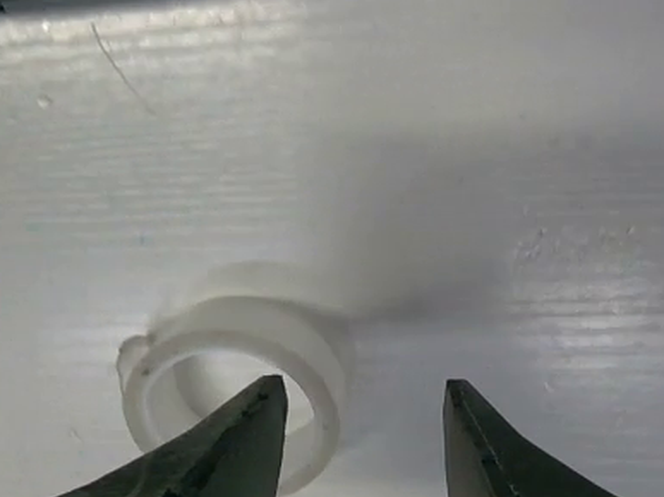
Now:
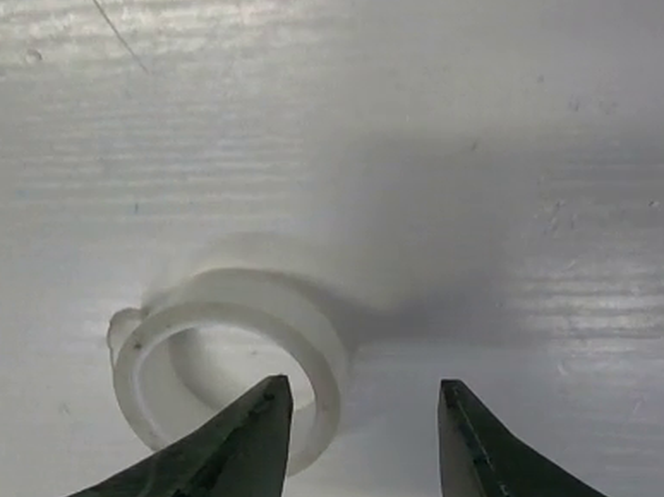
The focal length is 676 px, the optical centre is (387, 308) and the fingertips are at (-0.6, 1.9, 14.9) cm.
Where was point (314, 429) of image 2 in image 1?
[315, 446]
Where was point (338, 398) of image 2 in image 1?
[338, 418]
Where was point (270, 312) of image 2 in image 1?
[271, 338]
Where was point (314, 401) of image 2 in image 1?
[314, 420]
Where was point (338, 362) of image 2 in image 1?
[338, 384]
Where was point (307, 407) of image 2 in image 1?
[308, 425]
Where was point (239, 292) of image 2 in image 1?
[242, 319]
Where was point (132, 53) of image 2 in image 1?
[139, 97]
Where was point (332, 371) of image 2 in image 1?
[332, 393]
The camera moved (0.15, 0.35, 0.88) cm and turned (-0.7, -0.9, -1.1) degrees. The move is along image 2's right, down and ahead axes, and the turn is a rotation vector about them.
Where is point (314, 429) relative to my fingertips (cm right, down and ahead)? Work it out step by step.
Same point in image 1: (315, 446)
Lens distortion: small
Without the rotation = (315, 446) rotated by (0.7, 0.9, 1.1) degrees = (323, 436)
Parallax in x = 323 - 314 = 9 px, too small to triangulate
Depth ≈ 15.6 cm
Right of the camera = (x - centre x) · depth / focal length = (314 - 387) · 15.6 / 676 = -1.7 cm
Down from the camera = (y - centre y) · depth / focal length = (429 - 308) · 15.6 / 676 = 2.8 cm
From the fingertips = (right, down, depth) - fingertips = (-1.7, 2.8, 15.6) - (-0.6, 1.9, 14.9) = (-1.1, 0.9, 0.7) cm
Between the fingers? maybe
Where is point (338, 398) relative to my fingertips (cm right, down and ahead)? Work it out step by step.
Same point in image 1: (338, 418)
Lens distortion: small, but the shift is too small to rely on once the turn is undone
Depth ≈ 15.4 cm
Right of the camera = (x - centre x) · depth / focal length = (338 - 387) · 15.4 / 676 = -1.1 cm
Down from the camera = (y - centre y) · depth / focal length = (398 - 308) · 15.4 / 676 = 2.1 cm
From the fingertips = (right, down, depth) - fingertips = (-1.1, 2.1, 15.4) - (-0.6, 1.9, 14.9) = (-0.5, 0.2, 0.5) cm
Between the fingers? yes
